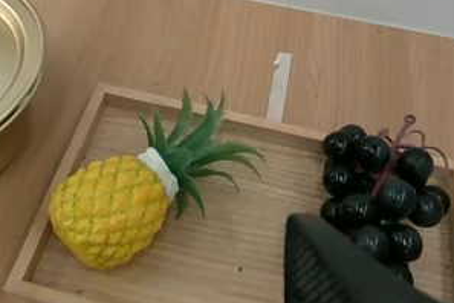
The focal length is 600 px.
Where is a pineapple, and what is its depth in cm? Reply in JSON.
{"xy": [110, 207], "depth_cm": 31.9}
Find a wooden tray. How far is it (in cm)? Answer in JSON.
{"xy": [199, 296], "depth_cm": 34.7}
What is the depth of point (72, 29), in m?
0.50
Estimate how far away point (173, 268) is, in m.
0.36
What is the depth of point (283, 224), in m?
0.38
